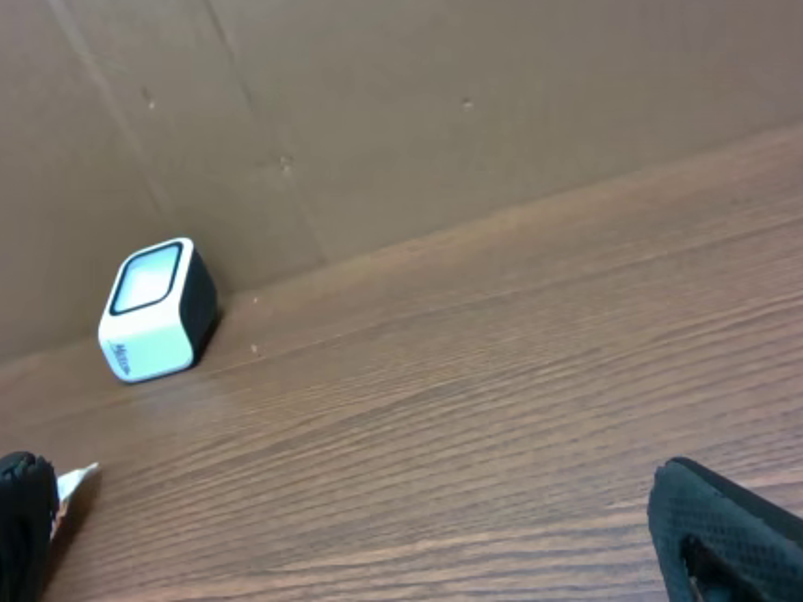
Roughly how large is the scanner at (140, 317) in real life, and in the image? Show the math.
Real size: about 11.7 cm
Opposite edges: (99, 331), (215, 292)
Size in the image = sqrt((215 - 99)^2 + (331 - 292)^2) = 122 px
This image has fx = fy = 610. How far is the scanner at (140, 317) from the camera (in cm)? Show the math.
Distance from the camera = focal length * real size / size in the image = 610 * 11.7 / 122 = 58.5 cm
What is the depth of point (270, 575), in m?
0.322
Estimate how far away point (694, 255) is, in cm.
43.3
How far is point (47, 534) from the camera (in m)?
0.095
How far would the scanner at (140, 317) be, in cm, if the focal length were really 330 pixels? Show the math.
Distance from the camera = focal length * real size / size in the image = 330 * 11.7 / 122 = 31.6 cm
